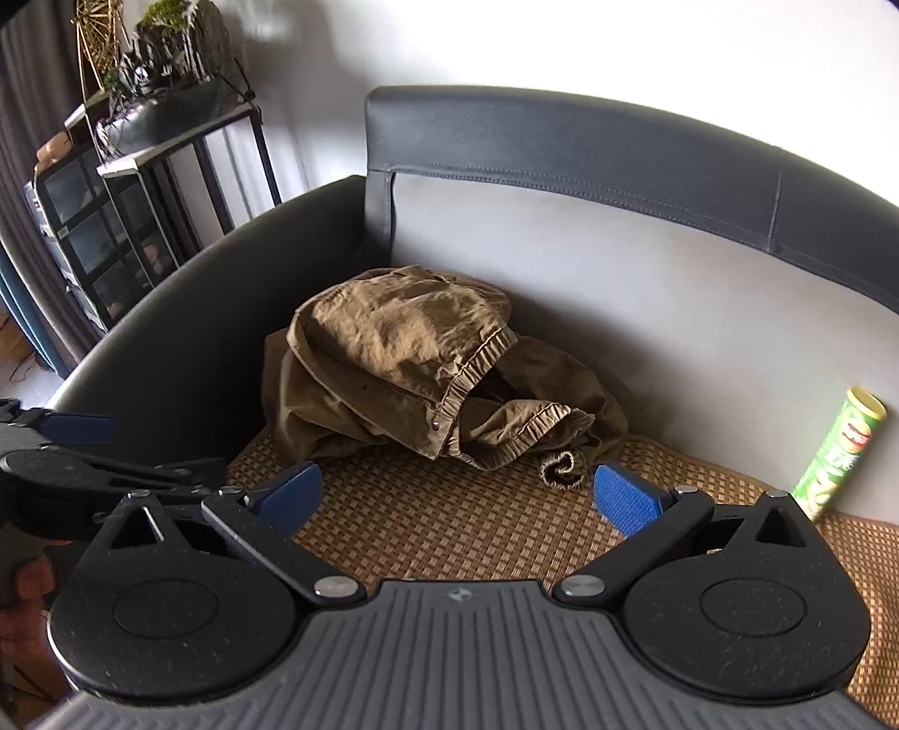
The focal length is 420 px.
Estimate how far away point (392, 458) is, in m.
0.52
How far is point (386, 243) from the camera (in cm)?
65.2
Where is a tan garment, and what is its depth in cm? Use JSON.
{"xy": [413, 356], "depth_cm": 44.1}
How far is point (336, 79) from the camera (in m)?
0.59
